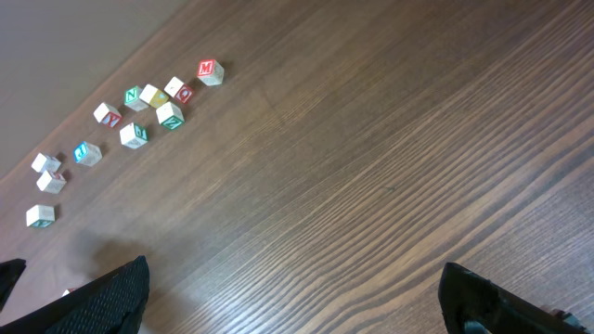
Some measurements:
[request] How far does the camera sit from the pale wooden cube @ (46,162)? Roughly is fine.
[reply] 57 centimeters
[request] The numbered block @ (211,70) width? Roughly is fine.
[reply] 4 centimeters
[request] I want to know how far the numbered block @ (211,70) is from the camera. Roughly is fine.
[reply] 49 centimeters
